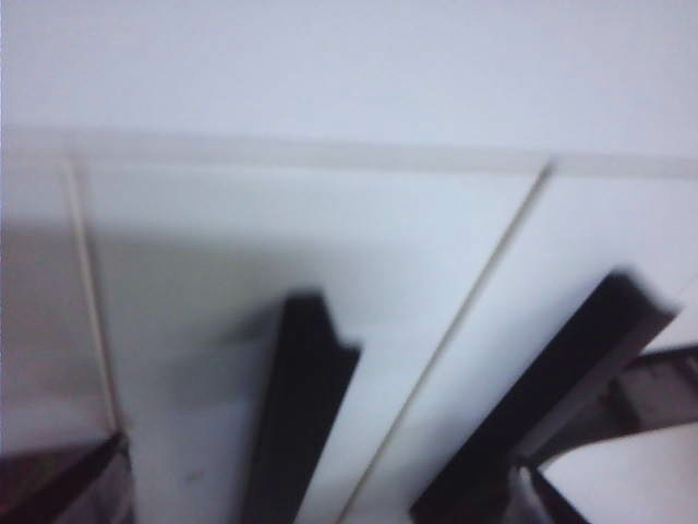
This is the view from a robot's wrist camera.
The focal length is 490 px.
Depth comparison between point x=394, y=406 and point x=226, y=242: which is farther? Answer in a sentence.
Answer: Of point x=394, y=406 and point x=226, y=242, the one with the larger depth is point x=394, y=406.
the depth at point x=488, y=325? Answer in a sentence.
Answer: Point x=488, y=325 appears at a camera distance of 11.2 cm.
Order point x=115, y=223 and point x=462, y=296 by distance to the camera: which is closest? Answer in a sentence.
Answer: Of the two, point x=115, y=223 and point x=462, y=296, the one nearest the camera is point x=115, y=223.
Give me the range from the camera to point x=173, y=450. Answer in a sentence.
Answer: The scene depth at point x=173, y=450 is 11.0 cm.
